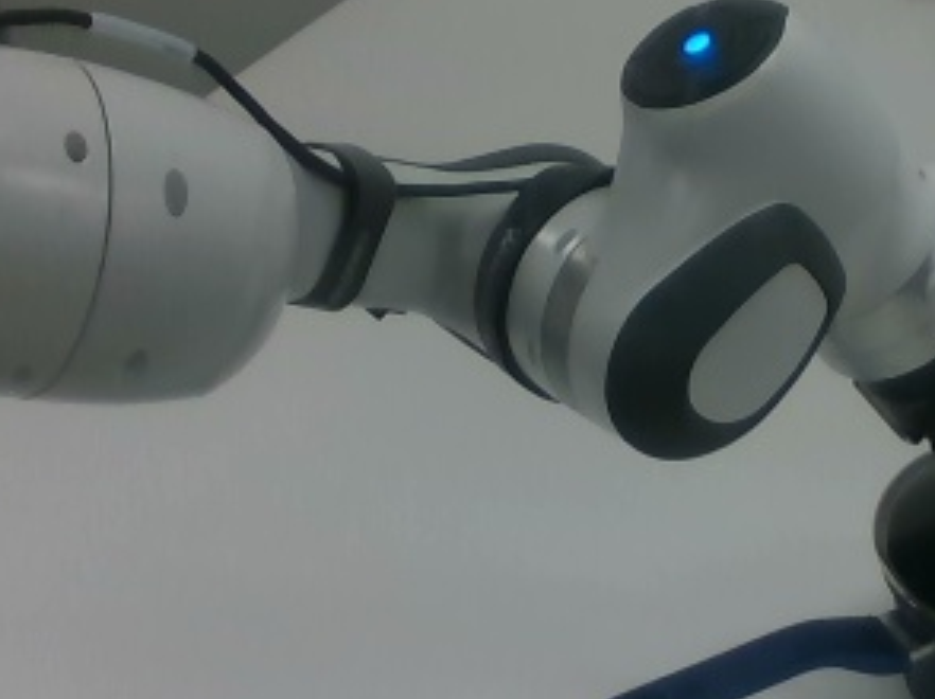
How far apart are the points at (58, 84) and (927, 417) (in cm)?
42.9
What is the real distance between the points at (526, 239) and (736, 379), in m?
0.11
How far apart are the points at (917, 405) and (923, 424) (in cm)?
1.5
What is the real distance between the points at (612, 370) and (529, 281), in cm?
6.3
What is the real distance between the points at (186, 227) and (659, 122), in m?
0.21
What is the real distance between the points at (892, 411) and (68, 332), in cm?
41.3
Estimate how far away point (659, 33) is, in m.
0.76
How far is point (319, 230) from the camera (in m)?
0.75
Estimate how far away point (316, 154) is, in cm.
75.0
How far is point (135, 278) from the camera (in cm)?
58.1
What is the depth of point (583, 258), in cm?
75.7
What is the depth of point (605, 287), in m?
0.74
